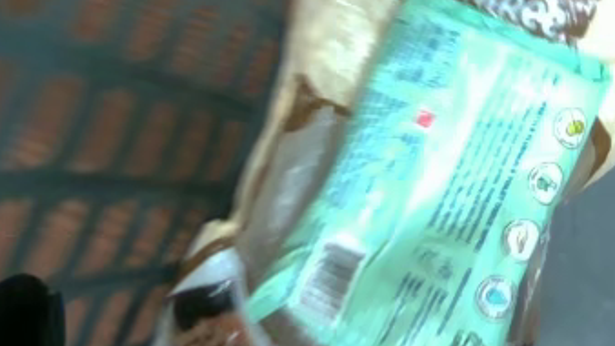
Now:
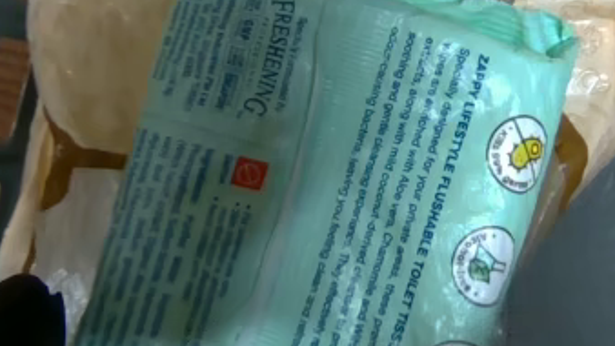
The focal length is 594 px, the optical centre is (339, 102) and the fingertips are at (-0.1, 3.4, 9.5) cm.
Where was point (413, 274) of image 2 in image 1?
[506, 182]
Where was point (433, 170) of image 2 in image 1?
[523, 130]
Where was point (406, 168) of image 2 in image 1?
[509, 127]
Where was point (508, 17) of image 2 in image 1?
[573, 57]
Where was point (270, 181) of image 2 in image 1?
[435, 123]
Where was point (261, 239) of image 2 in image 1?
[425, 154]
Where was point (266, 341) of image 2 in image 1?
[421, 209]
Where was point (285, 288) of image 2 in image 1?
[434, 183]
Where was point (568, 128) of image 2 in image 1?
[600, 126]
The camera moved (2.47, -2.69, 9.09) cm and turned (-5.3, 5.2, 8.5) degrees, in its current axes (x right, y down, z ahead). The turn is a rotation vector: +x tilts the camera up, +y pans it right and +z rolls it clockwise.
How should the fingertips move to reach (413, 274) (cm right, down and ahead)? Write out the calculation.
Match in image 1: (506, 182)
Lens distortion: small
Without the rotation = (506, 182) rotated by (5.3, -5.2, -8.5) degrees = (454, 105)
Disparity in y = 105 - 274 = -169 px
Pixels from centre = 105 - 102 = 3 px
Depth = (focal length * move down - pixels from centre * move ahead) / disparity = (594 * (-2.69) - 3 * 9.09) / (-169) = (-1597.86 - 27.27) / (-169) = -1625.13 / (-169) = 9.6 cm
Right of the camera = (x - centre x) * depth / focal length = (413 - 339) * 9.6 / 594 = 1.2 cm
Down from the camera = (y - centre y) * depth / focal length = (274 - 102) * 9.6 / 594 = 2.8 cm
Offset = (right, down, depth) - fingertips = (1.2, 2.8, 9.6) - (-0.1, 3.4, 9.5) = (1.3, -0.6, 0.1) cm
Between the fingers? yes
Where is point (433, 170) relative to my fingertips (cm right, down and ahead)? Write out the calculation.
Match in image 1: (523, 130)
Lens distortion: small
Without the rotation = (523, 130) rotated by (5.3, -5.2, -8.5) degrees = (464, 52)
Disparity in y = 52 - 170 = -118 px
Pixels from centre = 52 - 102 = -50 px
Depth = (focal length * move down - pixels from centre * move ahead) / disparity = (594 * (-2.69) - (-50) * 9.09) / (-118) = (-1597.86 - (-454.5)) / (-118) = -1143.36 / (-118) = 9.7 cm
Right of the camera = (x - centre x) * depth / focal length = (433 - 339) * 9.7 / 594 = 1.5 cm
Down from the camera = (y - centre y) * depth / focal length = (170 - 102) * 9.7 / 594 = 1.1 cm
Offset = (right, down, depth) - fingertips = (1.5, 1.1, 9.7) - (-0.1, 3.4, 9.5) = (1.6, -2.3, 0.2) cm
Between the fingers? no
